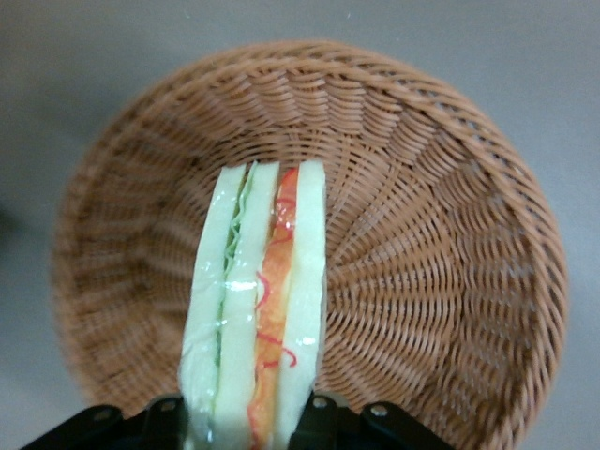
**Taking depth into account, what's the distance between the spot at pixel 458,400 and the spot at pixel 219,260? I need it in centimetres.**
approx. 18.5 cm

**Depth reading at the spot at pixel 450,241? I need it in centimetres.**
approx. 23.0 cm

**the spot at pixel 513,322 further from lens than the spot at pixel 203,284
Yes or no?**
yes

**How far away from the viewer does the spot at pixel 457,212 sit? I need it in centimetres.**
approx. 21.9 cm

